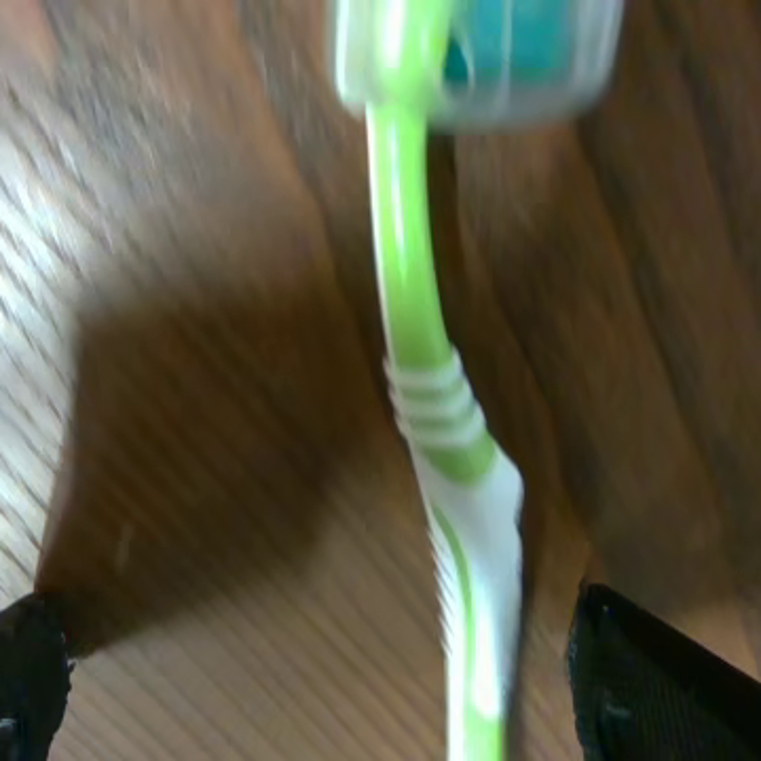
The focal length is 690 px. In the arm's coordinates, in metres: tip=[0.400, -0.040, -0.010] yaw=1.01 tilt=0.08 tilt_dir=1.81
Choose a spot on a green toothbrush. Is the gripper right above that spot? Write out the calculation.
Green toothbrush: pixel (455, 62)
Going straight down, the gripper lands at: (294, 604)
Error right in the image ≈ 0.015 m
Error up in the image ≈ 0.071 m
Image right, in the arm's axes = (cos(yaw), sin(yaw)) = (cos(1.01), sin(1.01)) = (0.532, 0.847)
Image up, in the arm's axes = (-sin(yaw), cos(yaw)) = (-0.847, 0.532)
Move = error right × image right + error up × image up = 0.015 × (0.532, 0.847) + 0.071 × (-0.847, 0.532) = (-0.052, 0.050) m
Goal = tip + move = (0.400, -0.040) + (-0.052, 0.050) = (0.348, 0.010) m
Length of the move = √((-0.052)² + 0.050²) = 0.072 m
Lined up (within 0.02 m)? 0.072 ≥ 0.02, so no
